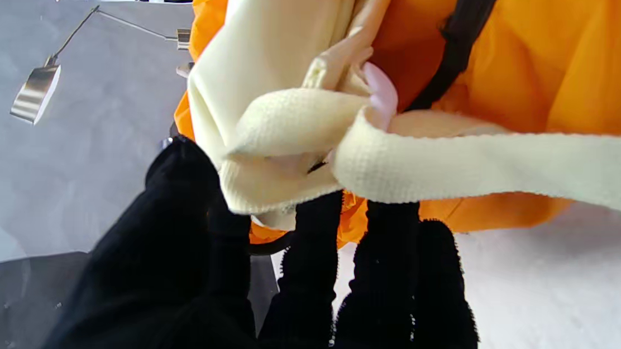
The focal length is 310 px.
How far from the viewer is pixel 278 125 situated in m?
0.08

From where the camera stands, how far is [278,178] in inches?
3.41

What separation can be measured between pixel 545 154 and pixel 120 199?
0.58 meters

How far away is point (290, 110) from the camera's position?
0.08 metres

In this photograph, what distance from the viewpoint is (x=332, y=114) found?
0.08m

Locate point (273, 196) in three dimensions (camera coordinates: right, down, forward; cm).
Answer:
(-1.0, 0.6, 8.6)

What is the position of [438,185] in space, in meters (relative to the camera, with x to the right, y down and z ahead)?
(0.029, 0.003, 0.070)

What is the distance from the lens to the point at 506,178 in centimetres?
6.9

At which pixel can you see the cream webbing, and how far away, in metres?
(461, 162), 0.069 metres

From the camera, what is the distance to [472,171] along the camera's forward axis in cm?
6.9

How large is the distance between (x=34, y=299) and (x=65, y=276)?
40 millimetres

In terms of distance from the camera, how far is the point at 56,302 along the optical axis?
391 mm

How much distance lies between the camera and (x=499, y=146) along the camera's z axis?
69 mm

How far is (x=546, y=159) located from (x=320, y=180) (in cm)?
5.3
